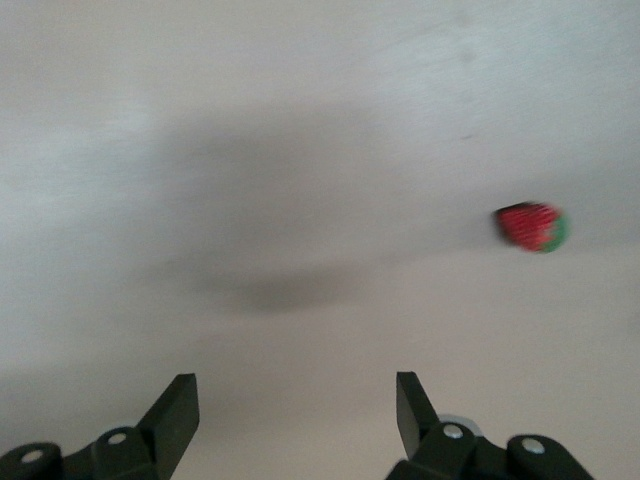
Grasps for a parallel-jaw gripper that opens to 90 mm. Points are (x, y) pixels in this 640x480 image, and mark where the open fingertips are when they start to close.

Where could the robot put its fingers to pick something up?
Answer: [[533, 261], [537, 187]]

